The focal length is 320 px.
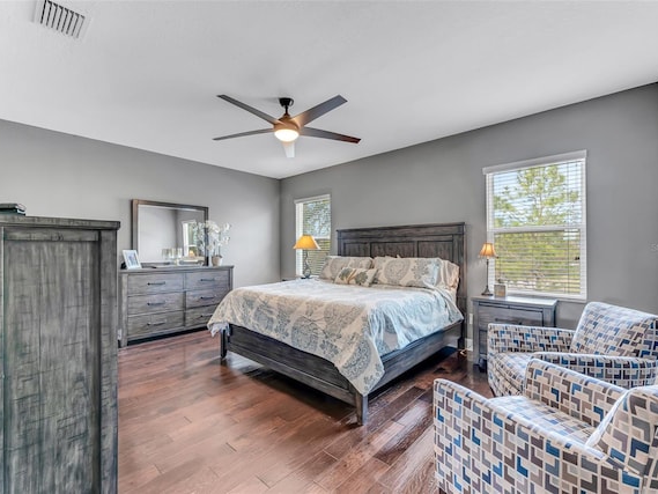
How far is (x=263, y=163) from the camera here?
17.2ft

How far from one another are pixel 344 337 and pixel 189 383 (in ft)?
5.21

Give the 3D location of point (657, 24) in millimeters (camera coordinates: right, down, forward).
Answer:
(2075, -1404, 2092)

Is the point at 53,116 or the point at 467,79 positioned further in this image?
the point at 53,116

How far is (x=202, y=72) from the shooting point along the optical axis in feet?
8.27

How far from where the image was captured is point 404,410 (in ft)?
8.22

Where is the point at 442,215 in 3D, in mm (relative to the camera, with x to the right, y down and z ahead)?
(1438, -397, 4151)

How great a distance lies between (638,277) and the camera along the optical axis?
2.89 m

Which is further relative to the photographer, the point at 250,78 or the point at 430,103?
the point at 430,103

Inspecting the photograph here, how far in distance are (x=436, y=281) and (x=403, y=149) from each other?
1.93m

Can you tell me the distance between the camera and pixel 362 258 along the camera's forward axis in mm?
4436

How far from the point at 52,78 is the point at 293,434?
3325 mm

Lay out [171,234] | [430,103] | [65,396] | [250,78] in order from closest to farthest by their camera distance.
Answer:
[65,396], [250,78], [430,103], [171,234]

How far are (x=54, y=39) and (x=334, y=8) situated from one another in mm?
1869

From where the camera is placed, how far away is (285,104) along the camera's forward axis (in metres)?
2.97

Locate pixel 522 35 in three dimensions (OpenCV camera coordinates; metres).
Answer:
(1.27, -1.39, 2.16)

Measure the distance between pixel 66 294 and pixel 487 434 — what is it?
174 cm

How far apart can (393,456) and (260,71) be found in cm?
284

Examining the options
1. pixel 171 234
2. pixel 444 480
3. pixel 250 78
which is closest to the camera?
pixel 444 480

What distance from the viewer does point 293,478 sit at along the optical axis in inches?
69.4

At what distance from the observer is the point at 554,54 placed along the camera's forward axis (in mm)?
2378

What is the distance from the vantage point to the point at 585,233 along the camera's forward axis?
10.4ft

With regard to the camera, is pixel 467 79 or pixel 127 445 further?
pixel 467 79
